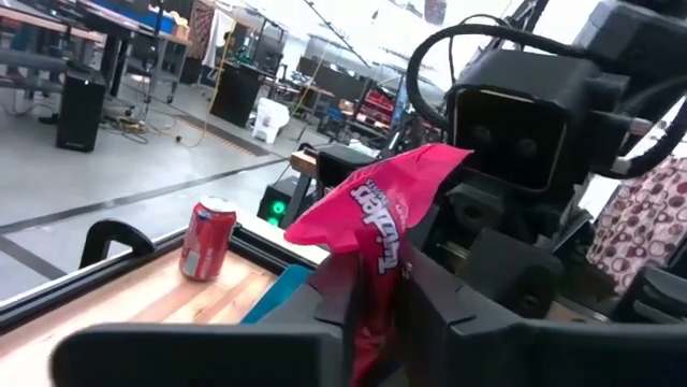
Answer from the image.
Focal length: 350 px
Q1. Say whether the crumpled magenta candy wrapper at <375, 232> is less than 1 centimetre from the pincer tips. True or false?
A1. False

